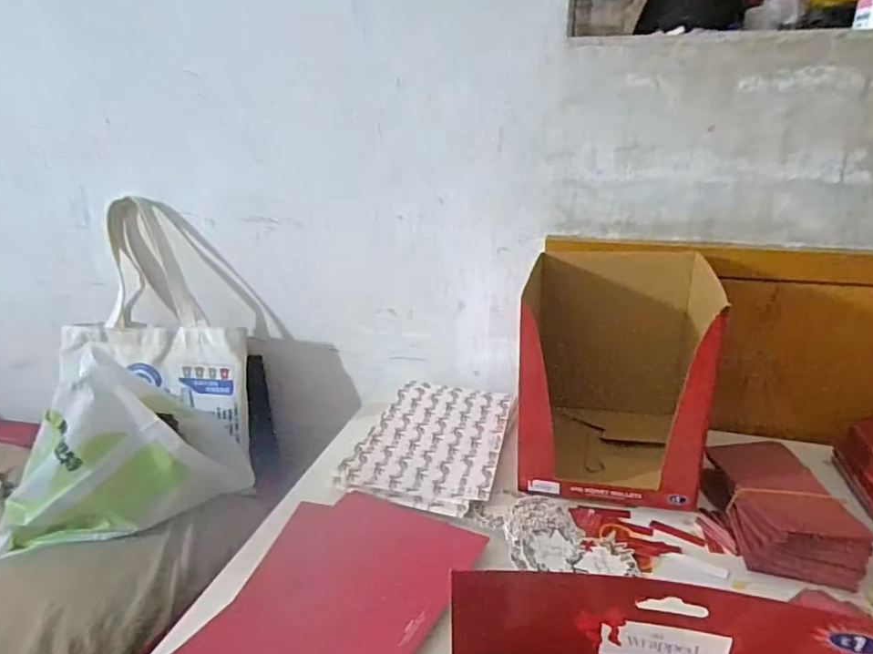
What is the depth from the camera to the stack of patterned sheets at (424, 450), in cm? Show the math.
Opposite edges: (341, 460), (489, 498)
True span across the line of sight ≈ 20.8 cm
Span in pixels = √((489 - 341)² + (498 - 460)²) = 153 px
Focal length ≈ 570 px
Depth = focal length × true span / span in pixels = 570 × 20.8 / 153 = 77.5 cm
